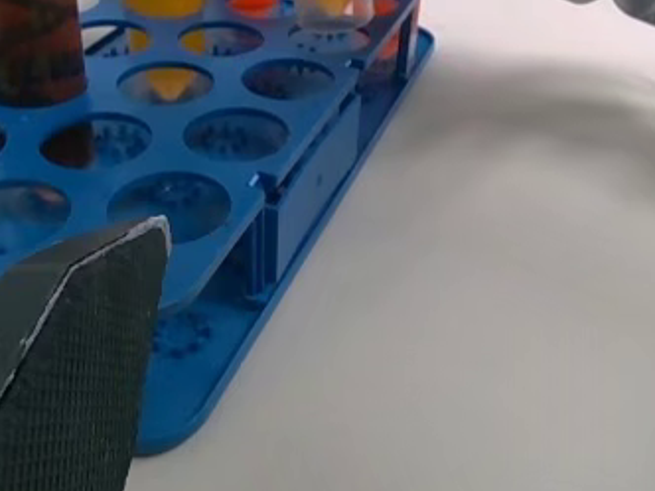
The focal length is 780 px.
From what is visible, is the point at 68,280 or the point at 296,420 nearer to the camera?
the point at 68,280

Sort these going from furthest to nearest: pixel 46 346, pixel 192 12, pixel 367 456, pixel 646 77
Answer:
pixel 646 77, pixel 192 12, pixel 367 456, pixel 46 346

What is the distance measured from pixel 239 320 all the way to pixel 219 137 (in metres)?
0.051

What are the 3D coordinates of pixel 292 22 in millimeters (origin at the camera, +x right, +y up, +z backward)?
(-12, 76, -262)

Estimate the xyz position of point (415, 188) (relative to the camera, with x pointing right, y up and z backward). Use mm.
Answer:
(31, 20, -269)

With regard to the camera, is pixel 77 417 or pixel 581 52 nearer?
pixel 77 417

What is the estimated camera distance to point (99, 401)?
81mm

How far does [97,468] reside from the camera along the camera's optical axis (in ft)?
0.266

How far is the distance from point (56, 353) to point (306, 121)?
150 millimetres

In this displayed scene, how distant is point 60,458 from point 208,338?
0.135 metres

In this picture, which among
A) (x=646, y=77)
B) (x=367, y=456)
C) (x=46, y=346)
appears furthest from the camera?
(x=646, y=77)

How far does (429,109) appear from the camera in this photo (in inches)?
12.17

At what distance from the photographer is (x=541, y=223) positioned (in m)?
0.256

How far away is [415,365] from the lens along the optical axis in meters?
0.208

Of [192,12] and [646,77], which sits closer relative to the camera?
[192,12]

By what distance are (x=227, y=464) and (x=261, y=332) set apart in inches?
1.61

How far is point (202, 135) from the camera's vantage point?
21.5 cm

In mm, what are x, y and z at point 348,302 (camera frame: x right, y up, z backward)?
(6, -16, -224)

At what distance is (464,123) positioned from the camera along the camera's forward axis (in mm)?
303

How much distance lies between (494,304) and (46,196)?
125 millimetres

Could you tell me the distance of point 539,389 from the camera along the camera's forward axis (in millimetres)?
203

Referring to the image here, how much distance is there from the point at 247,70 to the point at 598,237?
0.126 metres

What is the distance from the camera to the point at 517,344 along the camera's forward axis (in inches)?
8.45
